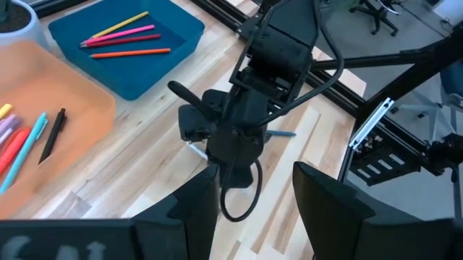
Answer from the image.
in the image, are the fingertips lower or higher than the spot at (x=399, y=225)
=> The fingertips are higher in the image.
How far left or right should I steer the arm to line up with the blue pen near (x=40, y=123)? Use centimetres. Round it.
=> 33 cm left to line up with the blue pen near (x=40, y=123).
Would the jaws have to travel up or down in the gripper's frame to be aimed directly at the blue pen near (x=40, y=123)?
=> In the tool frame, the vertical direction toward the blue pen near (x=40, y=123) is down.
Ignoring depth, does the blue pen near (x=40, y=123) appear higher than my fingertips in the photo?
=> Yes.
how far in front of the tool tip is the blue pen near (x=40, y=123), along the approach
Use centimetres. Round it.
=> Still 26 cm.
